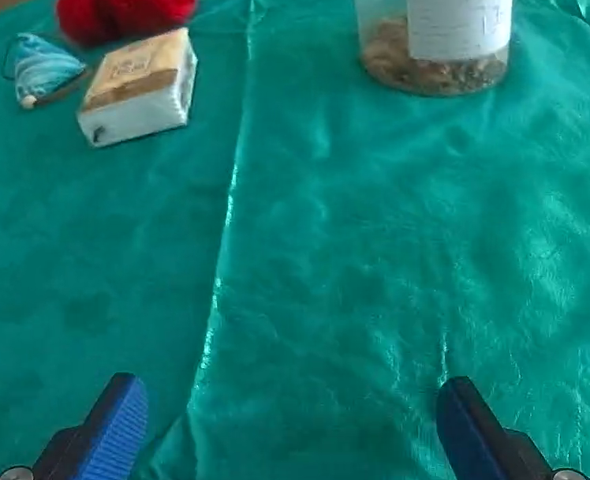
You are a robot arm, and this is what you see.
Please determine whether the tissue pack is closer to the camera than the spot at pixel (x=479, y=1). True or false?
false
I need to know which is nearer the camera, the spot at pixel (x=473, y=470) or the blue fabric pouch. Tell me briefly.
Pretty sure it's the spot at pixel (x=473, y=470).
